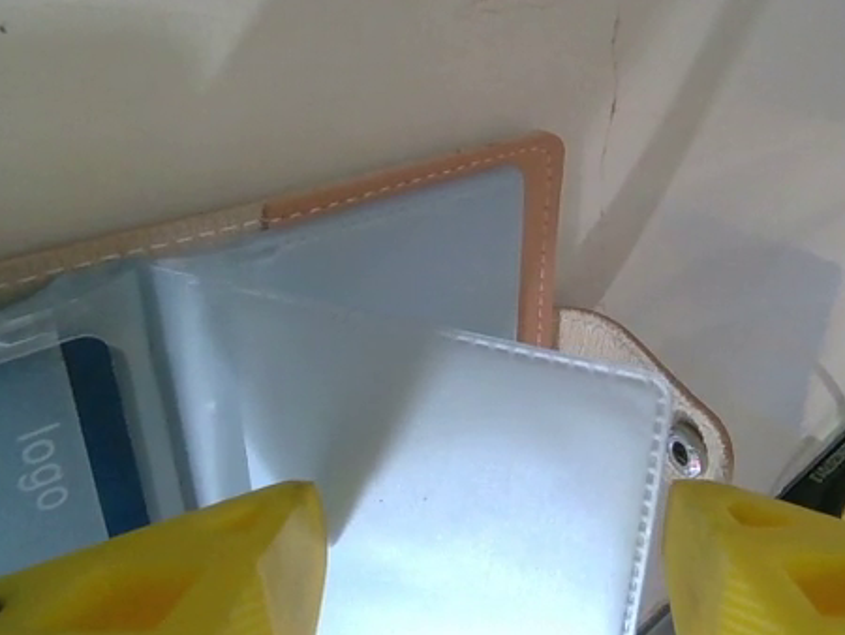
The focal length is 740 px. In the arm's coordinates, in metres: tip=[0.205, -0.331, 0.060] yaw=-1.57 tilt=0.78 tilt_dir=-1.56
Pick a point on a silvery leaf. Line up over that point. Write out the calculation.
Silvery leaf: at (500, 526)
Where the gripper would land: (493, 518)
Error right in the picture ≈ 0.001 m
Error up in the picture ≈ -0.001 m
Picture right, in the arm's axes = (cos(yaw), sin(yaw)) = (cos(-1.57), sin(-1.57)) = (0.001, -1.000)
Picture up, in the arm's axes = (-sin(yaw), cos(yaw)) = (1.000, 0.001)
Move = error right × picture right + error up × picture up = 0.001 × (0.001, -1.000) + (-0.001) × (1.000, 0.001) = (-0.001, -0.001) m
New position = tip + move = (0.205, -0.331) + (-0.001, -0.001) = (0.204, -0.332) m
Distance to move = √((-0.001)² + (-0.001)²) = 0.001 m
Lined up to begin with (within 0.02 m)? 0.001 < 0.02, so yes
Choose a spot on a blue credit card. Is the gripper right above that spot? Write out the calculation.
Blue credit card: at (57, 451)
Where the gripper would land: (493, 518)
Error right in the picture ≈ -0.038 m
Error up in the picture ≈ 0.014 m
Picture right, in the arm's axes = (cos(yaw), sin(yaw)) = (cos(-1.57), sin(-1.57)) = (0.001, -1.000)
Picture up, in the arm's axes = (-sin(yaw), cos(yaw)) = (1.000, 0.001)
Move = error right × picture right + error up × picture up = -0.038 × (0.001, -1.000) + 0.014 × (1.000, 0.001) = (0.014, 0.038) m
New position = tip + move = (0.205, -0.331) + (0.014, 0.038) = (0.219, -0.293) m
Distance to move = √(0.014² + 0.038²) = 0.040 m
Lined up (within 0.02 m)? 0.040 ≥ 0.02, so no
